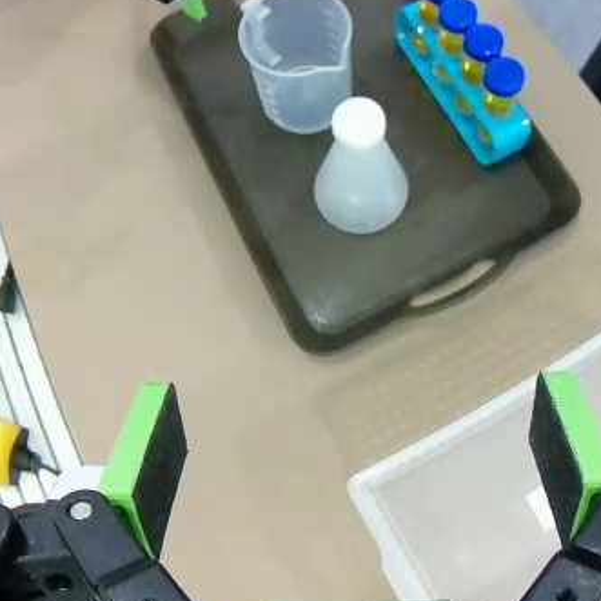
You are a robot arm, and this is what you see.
If this image were split down the middle into two tiles, which tile would lack the blue rack at x=494, y=138, left or right?
(1) right
(2) left
Answer:
2
If I flick the blue rack at x=494, y=138 sideways toward whichever left-or-right border of the image is closest, does it go left or right?
(1) right
(2) left
Answer:
1
